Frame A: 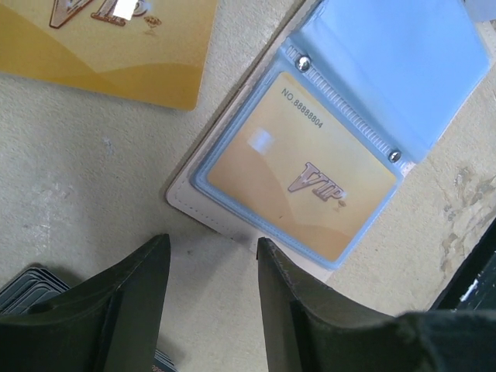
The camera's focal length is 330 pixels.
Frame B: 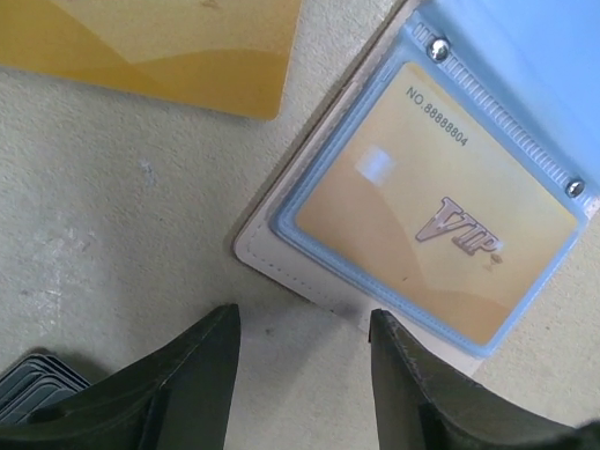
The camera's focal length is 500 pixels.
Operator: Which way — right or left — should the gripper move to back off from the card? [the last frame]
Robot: Right
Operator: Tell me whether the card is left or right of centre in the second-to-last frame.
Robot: Left
